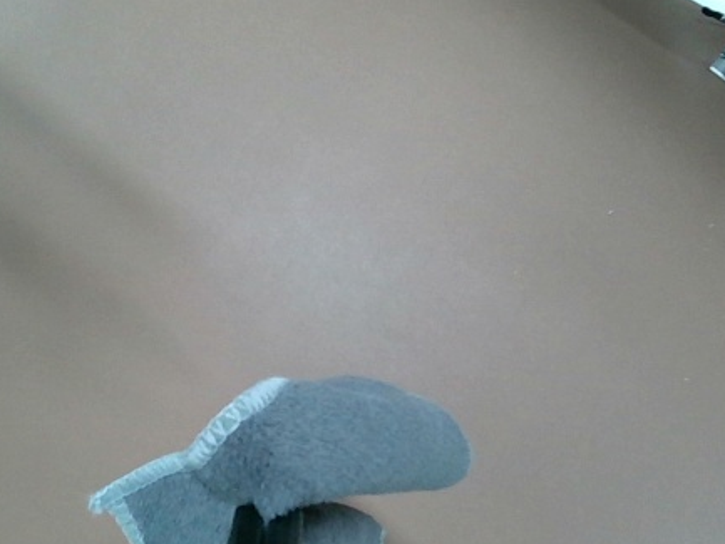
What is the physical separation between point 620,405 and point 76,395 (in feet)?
1.541

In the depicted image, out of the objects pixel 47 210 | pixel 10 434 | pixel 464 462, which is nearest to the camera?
pixel 464 462

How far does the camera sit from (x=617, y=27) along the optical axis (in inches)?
25.30

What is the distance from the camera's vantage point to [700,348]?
1.898 feet

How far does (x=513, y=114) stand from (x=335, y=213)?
190 millimetres

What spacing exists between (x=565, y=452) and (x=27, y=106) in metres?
0.579

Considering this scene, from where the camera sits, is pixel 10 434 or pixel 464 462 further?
pixel 10 434

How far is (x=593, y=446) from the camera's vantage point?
21.84 inches

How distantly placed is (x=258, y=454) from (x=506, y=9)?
59.0 cm

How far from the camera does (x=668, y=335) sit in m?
0.580

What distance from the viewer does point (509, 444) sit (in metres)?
0.552

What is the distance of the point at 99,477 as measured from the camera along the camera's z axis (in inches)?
20.74

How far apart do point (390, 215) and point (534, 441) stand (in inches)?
9.14

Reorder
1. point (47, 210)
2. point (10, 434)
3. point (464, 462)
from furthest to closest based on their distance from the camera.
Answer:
point (47, 210) → point (10, 434) → point (464, 462)

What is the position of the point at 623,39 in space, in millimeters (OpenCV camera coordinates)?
(244, -218, 640)

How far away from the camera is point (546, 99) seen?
2.045 feet

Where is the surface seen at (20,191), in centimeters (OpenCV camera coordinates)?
(-31.5, -7.4, 57.9)

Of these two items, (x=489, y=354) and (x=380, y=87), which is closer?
(x=489, y=354)

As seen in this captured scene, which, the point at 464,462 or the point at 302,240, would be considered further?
the point at 302,240

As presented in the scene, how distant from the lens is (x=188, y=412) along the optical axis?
543 millimetres

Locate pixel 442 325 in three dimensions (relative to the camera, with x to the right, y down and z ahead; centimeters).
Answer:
(6.9, 4.7, 57.1)

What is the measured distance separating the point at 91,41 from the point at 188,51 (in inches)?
3.75

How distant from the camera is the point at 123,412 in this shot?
540 mm
